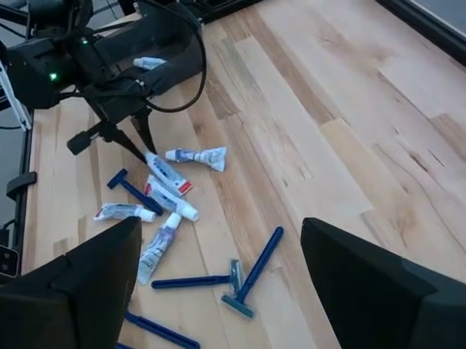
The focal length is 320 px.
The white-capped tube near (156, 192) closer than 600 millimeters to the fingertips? Yep.
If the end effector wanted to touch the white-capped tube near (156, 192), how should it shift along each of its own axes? Left: 65 millimeters, down: 133 millimeters and forward: 337 millimeters.
